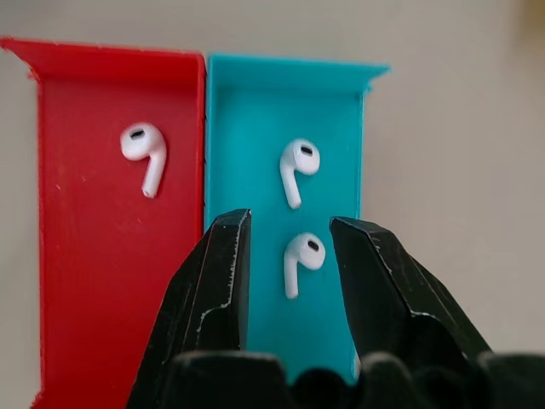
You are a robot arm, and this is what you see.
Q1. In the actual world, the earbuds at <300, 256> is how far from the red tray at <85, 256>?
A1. 102 millimeters

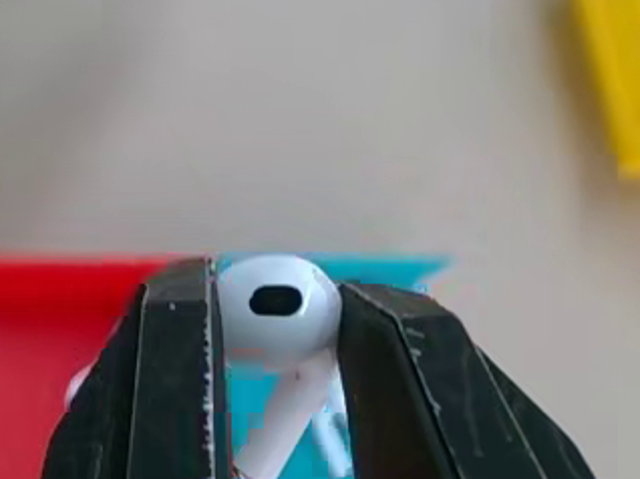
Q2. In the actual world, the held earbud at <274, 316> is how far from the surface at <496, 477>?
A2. 39 millimeters

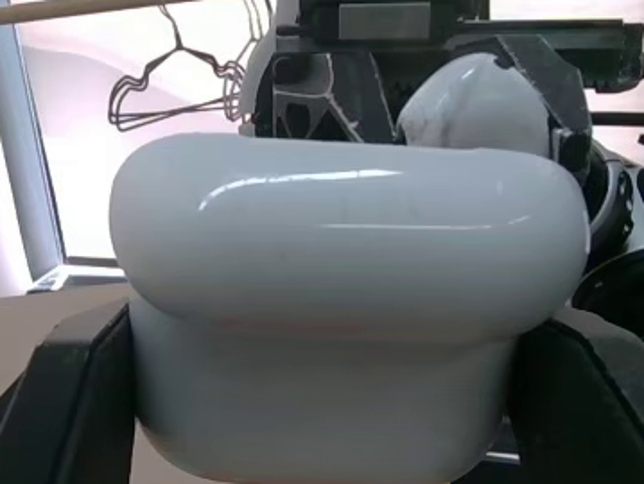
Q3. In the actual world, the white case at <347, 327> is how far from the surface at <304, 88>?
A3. 65 millimeters

